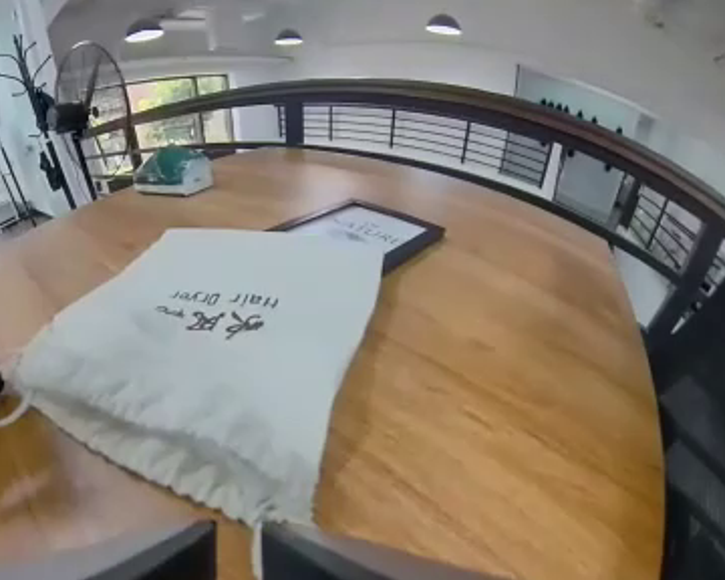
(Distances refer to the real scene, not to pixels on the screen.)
How far is pixel [37, 427] away from pixel [278, 349]? Approximately 18.8 centimeters.
how far apart pixel [454, 381] and pixel [99, 387] Looks like 25.2 centimeters.
Depth of pixel [260, 494] from the viewer? 12.3 centimeters, roughly.
Camera distance of pixel [99, 387]? About 13.7 centimeters.
Tell me how far it is between pixel [468, 530] and pixel [448, 389]. 9.8 centimeters
